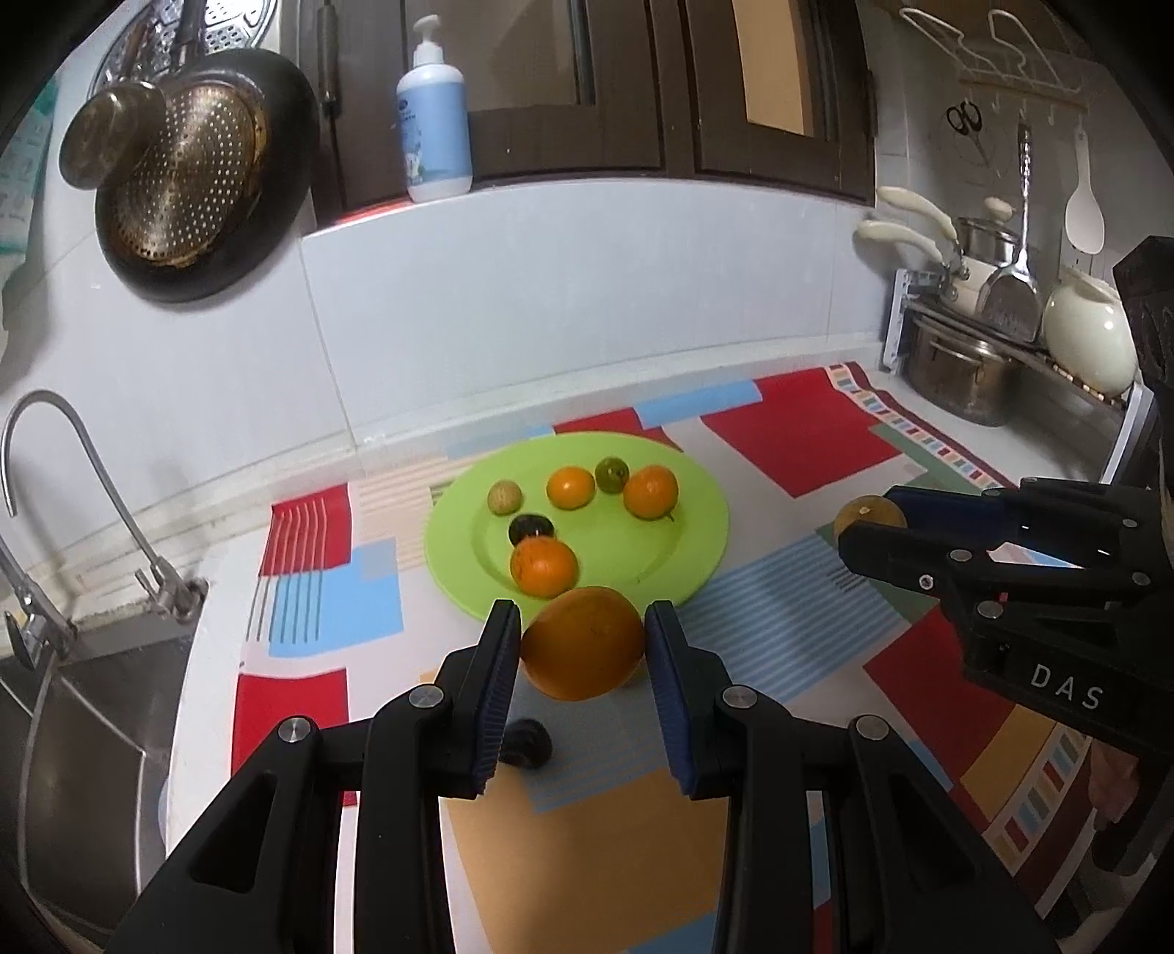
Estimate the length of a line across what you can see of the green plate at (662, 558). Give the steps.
Physical size: about 21.5 cm
Edge pixels: (424, 535), (728, 514)
Apparent size = sqrt((728 - 424)^2 + (535 - 514)^2) = 305 px
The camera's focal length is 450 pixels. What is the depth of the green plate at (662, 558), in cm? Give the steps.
Depth = focal length * physical size / apparent size = 450 * 21.5 / 305 = 31.7 cm
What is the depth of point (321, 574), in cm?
30.7
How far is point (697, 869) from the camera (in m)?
0.143
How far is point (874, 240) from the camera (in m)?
0.446
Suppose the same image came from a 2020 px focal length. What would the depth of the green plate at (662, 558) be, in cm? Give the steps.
Depth = focal length * physical size / apparent size = 2020 * 21.5 / 305 = 142.4 cm
